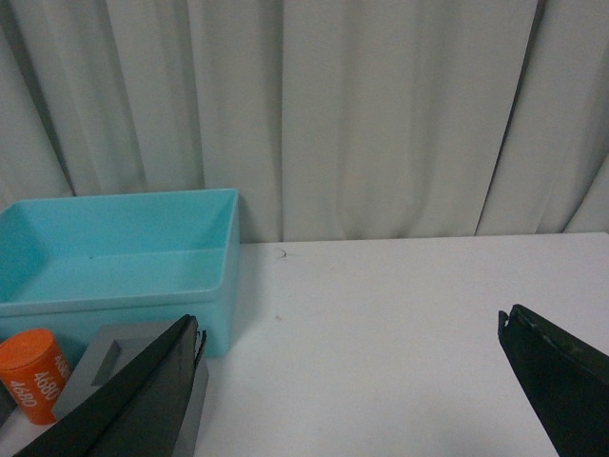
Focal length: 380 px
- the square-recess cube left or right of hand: left
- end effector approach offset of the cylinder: 0.141 m
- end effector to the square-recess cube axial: 0.155 m
